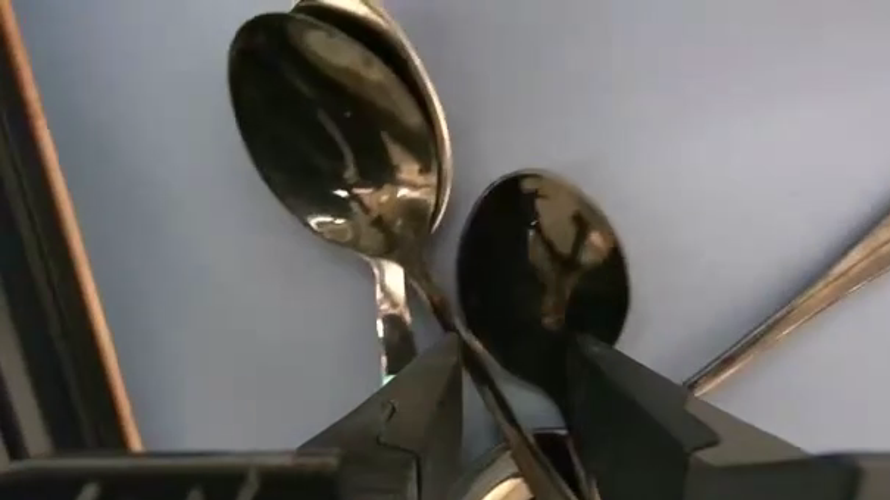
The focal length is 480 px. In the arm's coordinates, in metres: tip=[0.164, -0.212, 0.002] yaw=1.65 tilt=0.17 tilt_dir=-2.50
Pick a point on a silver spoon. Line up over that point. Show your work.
Silver spoon: pixel (347, 169)
Spot straight below the gripper: (519, 351)
Offset right in the image ≈ -0.040 m
Offset up in the image ≈ 0.041 m
Image right, in the arm's axes = (cos(yaw), sin(yaw)) = (cos(1.65), sin(1.65)) = (-0.079, 0.997)
Image up, in the arm's axes = (-sin(yaw), cos(yaw)) = (-0.997, -0.079)
Move = offset right × image right + offset up × image up = -0.040 × (-0.079, 0.997) + 0.041 × (-0.997, -0.079) = (-0.038, -0.043) m
Goal = tip + move = (0.164, -0.212) + (-0.038, -0.043) = (0.126, -0.255) m
Length of the move = √((-0.038)² + (-0.043)²) = 0.057 m
Lined up to begin with (within 0.02 m)? 0.057 ≥ 0.02, so no
